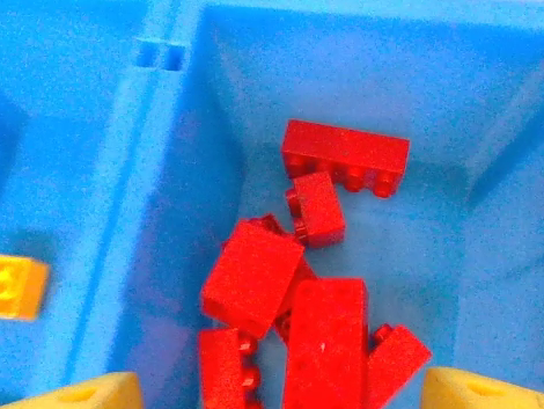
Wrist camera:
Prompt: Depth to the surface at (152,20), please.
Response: about 17.3 cm

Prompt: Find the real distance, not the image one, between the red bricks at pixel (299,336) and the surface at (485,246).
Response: about 9.5 cm

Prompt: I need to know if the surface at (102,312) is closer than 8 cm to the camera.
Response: no

